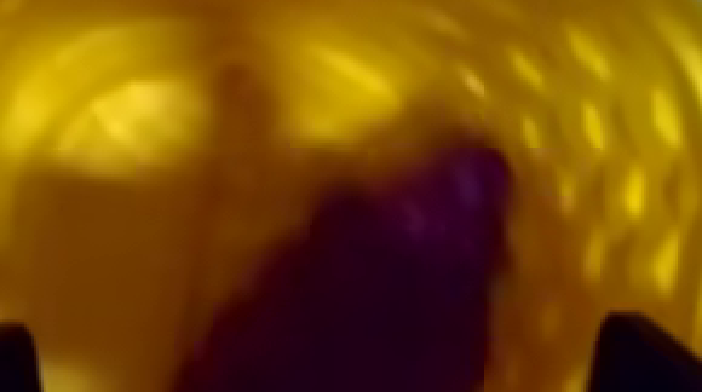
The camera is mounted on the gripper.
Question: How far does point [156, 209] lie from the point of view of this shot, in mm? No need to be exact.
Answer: 233 mm.

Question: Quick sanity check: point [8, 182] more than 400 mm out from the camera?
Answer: No.

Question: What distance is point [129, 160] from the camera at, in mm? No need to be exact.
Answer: 231 mm.

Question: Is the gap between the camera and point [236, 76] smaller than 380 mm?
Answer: Yes.

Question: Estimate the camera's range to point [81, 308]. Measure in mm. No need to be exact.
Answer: 229 mm.

